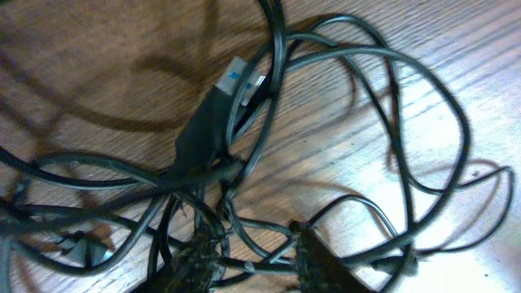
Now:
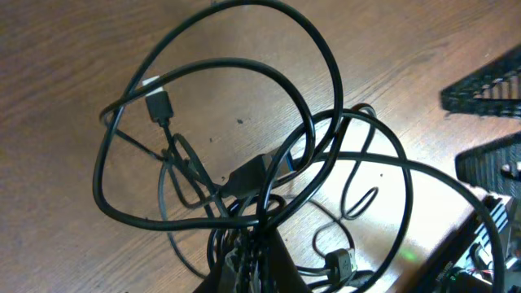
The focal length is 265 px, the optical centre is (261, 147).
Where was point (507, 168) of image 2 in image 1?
moved
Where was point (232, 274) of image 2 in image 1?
on the gripper
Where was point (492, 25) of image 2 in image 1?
out of view
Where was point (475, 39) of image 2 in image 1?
out of view
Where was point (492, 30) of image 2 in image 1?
out of view
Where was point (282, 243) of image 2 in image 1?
on the gripper
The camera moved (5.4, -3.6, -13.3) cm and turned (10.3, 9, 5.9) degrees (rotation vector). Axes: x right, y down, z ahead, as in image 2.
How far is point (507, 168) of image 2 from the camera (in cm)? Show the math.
Same point in image 1: it moved, so can't triangulate
Estimated depth ≈ 11.7 cm
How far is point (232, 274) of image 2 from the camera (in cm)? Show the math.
Same point in image 1: it moves with the camera, so can't triangulate
Estimated depth ≈ 6.2 cm
